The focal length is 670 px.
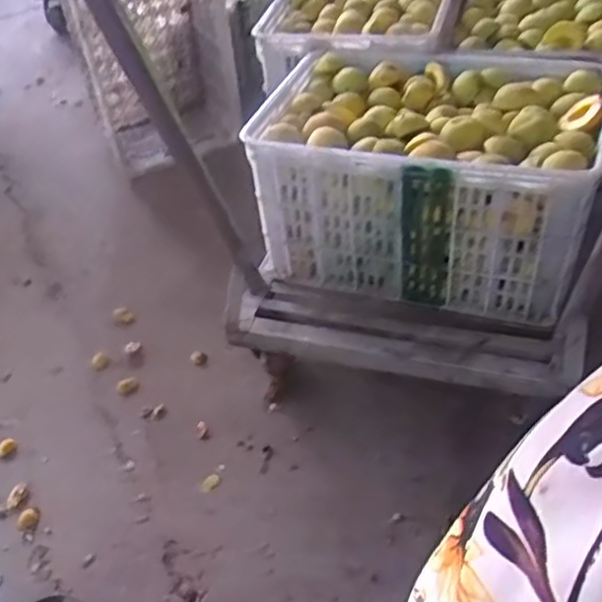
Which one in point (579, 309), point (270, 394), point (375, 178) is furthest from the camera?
point (270, 394)

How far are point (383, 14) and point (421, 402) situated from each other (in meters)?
0.814

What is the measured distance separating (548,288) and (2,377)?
102.4 cm

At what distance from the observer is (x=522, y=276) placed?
1.049m

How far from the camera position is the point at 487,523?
1.001ft

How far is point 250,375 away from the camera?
1304mm

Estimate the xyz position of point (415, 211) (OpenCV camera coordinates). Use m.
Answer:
(0.181, -0.142, 1.070)

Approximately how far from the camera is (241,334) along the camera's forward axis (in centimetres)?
113.9

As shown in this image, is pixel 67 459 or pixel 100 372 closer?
pixel 67 459

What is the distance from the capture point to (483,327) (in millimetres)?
1101

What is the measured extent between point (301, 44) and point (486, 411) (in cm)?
81.0

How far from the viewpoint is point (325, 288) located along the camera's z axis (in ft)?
4.002

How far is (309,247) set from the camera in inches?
46.71

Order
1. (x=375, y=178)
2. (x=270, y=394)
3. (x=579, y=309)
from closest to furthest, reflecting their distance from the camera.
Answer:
(x=579, y=309)
(x=375, y=178)
(x=270, y=394)

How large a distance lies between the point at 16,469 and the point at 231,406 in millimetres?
389

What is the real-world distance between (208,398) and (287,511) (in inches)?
12.91

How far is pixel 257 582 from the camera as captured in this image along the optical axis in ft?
3.044

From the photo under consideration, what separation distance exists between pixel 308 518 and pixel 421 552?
0.566 ft

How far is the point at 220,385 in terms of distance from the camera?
1288mm

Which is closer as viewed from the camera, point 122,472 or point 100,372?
point 122,472

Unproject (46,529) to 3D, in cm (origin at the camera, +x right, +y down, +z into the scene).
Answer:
(-40.2, 36.1, 102.6)

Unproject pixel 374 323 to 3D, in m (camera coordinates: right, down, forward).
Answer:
(0.128, 0.040, 1.159)

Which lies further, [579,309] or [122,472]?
[122,472]
